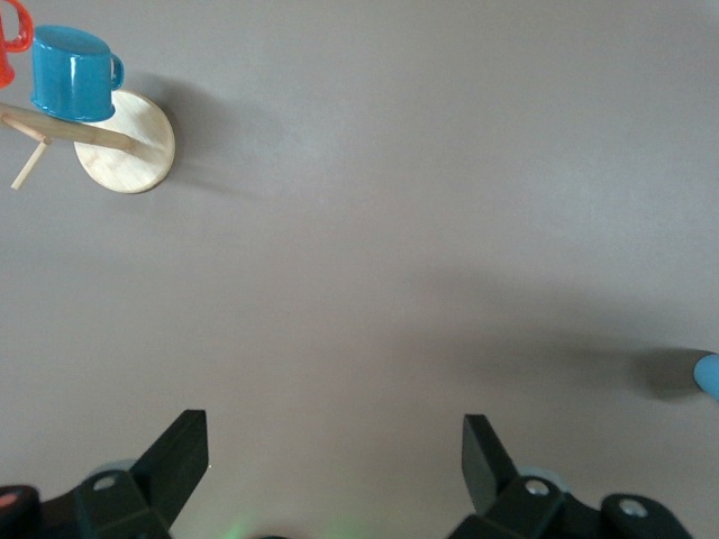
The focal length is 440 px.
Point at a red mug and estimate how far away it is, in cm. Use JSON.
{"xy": [20, 44], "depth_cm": 36.0}
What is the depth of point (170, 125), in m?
0.572
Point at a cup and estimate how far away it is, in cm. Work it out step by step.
Position in the image: (75, 70)
Edges: (76, 120), (78, 29)
Apparent size = sqrt((78 - 76)^2 + (120 - 29)^2) = 91 px
Real size: about 9.0 cm
Distance from the camera = focal length * real size / apparent size = 440 * 9.0 / 91 = 43.5 cm
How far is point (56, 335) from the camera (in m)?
0.631
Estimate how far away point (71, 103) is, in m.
0.434
